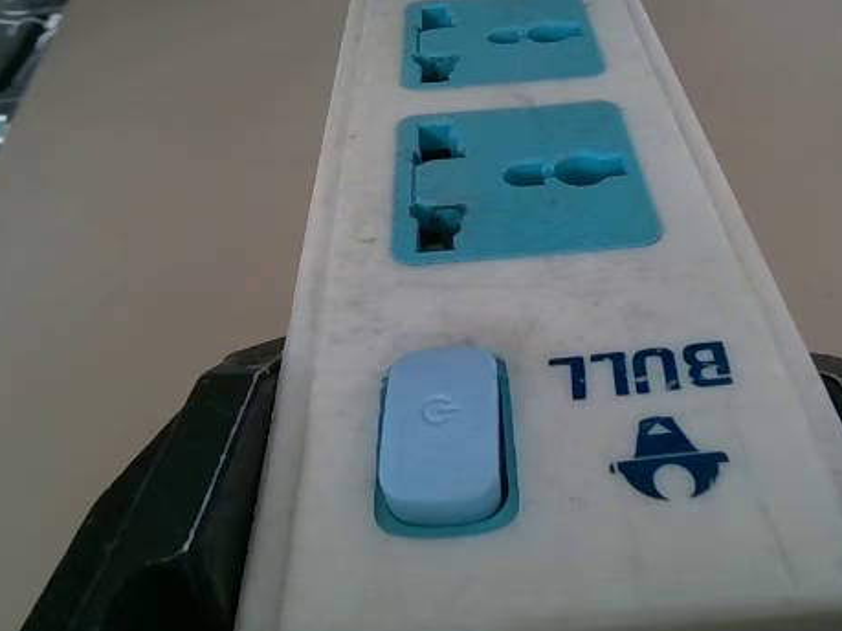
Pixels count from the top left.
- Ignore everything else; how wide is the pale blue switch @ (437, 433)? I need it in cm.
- around 1 cm
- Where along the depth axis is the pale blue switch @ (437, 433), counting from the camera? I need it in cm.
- around 7 cm
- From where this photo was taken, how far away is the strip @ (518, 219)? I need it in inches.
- around 4 in
